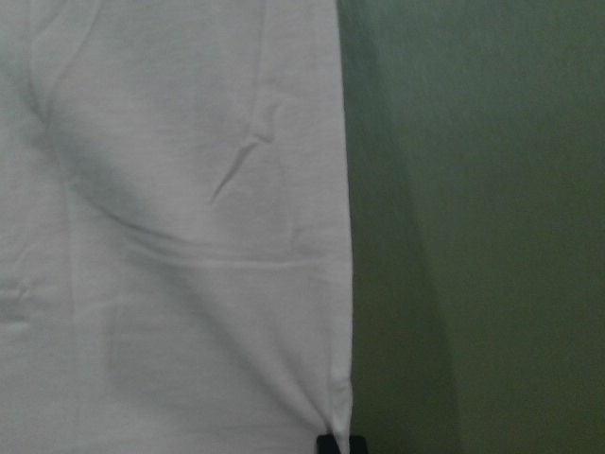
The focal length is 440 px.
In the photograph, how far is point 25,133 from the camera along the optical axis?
173 millimetres

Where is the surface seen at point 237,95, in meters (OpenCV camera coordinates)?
(-0.025, -0.050, 0.167)

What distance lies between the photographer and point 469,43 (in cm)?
15.8

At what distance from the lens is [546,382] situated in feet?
0.528

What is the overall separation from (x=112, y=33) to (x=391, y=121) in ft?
0.371

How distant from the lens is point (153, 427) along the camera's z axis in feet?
0.561

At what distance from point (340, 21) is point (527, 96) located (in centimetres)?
7.3

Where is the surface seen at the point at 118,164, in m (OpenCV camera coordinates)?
(-0.072, -0.024, 0.169)

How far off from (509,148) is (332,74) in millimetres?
70

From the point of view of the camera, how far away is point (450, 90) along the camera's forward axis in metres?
0.159

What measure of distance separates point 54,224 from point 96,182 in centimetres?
2.6

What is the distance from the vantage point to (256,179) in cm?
16.7

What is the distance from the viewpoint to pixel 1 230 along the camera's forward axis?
0.569 ft

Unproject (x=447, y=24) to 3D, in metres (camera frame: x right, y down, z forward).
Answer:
(0.052, -0.073, 0.158)

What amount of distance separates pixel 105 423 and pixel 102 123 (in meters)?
0.118

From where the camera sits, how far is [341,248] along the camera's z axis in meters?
0.166

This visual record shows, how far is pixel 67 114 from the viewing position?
0.561ft

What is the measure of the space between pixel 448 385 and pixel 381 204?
72 mm
